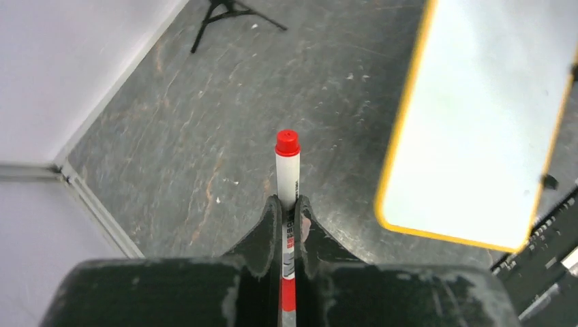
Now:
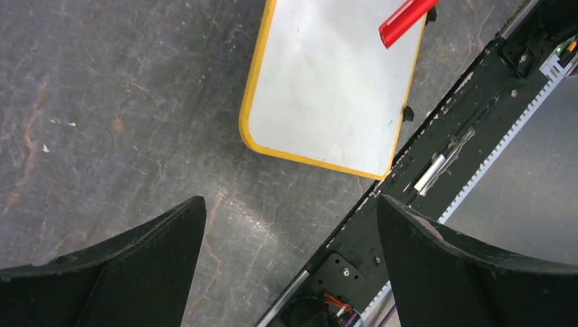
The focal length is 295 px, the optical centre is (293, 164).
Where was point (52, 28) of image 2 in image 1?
[230, 113]
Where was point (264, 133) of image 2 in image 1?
[395, 215]
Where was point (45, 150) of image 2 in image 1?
[217, 201]
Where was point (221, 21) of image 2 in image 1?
[352, 99]
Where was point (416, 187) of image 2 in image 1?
[565, 263]
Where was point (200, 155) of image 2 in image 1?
[330, 212]
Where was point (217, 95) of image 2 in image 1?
[346, 161]
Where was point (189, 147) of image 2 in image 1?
[321, 205]
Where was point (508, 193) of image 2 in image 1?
out of view
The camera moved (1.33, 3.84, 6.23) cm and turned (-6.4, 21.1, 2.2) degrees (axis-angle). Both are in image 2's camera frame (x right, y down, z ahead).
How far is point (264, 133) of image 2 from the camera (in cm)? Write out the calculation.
In image 1: (395, 215)
Lens distortion: small
Corrected for the turn = (395, 215) rotated by (6.4, -21.1, -2.2) degrees = (283, 178)
Shift in y = 178 − 133 = 45 px
Pixels from centre = 178 − 164 = 14 px
Depth = (focal length × move down − pixels from centre × move ahead) / shift = (295 × 3.84 − 14 × 6.23) / 45 = (1132.8 − 87.22) / 45 = 1045.58 / 45 = 23.2 cm
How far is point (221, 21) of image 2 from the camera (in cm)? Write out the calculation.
In image 1: (352, 99)
Lens distortion: small
Corrected for the turn = (352, 99) rotated by (6.4, -21.1, -2.2) degrees = (239, 63)
Shift in y = 63 − 21 = 42 px
Pixels from centre = 63 − 164 = -101 px
Depth = (focal length × move down − pixels from centre × move ahead) / shift = (295 × 3.84 − (-101) × 6.23) / 42 = (1132.8 − (-629.23)) / 42 = 1762.03 / 42 = 42.0 cm
